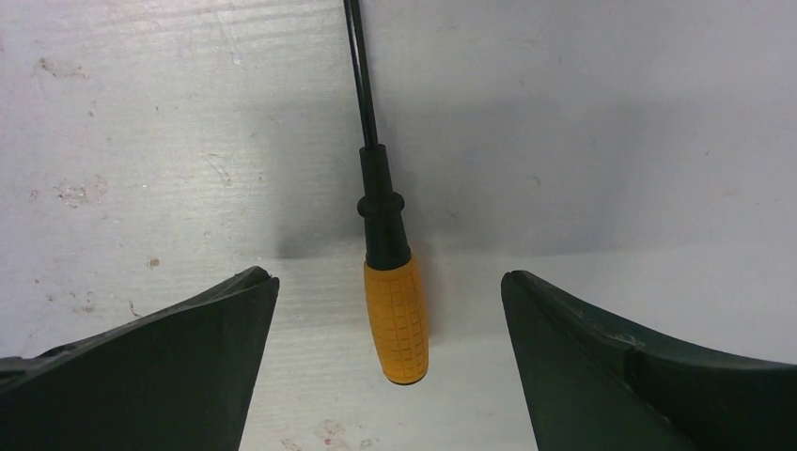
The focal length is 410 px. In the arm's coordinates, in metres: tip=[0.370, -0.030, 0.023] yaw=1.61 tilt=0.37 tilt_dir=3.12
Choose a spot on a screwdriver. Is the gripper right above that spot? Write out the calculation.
Screwdriver: at (396, 324)
Where the gripper would land: (387, 274)
Offset right in the image ≈ 0.003 m
Offset up in the image ≈ -0.018 m
Image right, in the arm's axes = (cos(yaw), sin(yaw)) = (cos(1.61), sin(1.61)) = (-0.039, 0.999)
Image up, in the arm's axes = (-sin(yaw), cos(yaw)) = (-0.999, -0.039)
Move = offset right × image right + offset up × image up = 0.003 × (-0.039, 0.999) + (-0.018) × (-0.999, -0.039) = (0.018, 0.004) m
Goal = tip + move = (0.370, -0.030) + (0.018, 0.004) = (0.388, -0.026) m
Distance to move = √(0.018² + 0.004²) = 0.018 m
Lined up (within 0.02 m)? 0.018 < 0.02, so yes
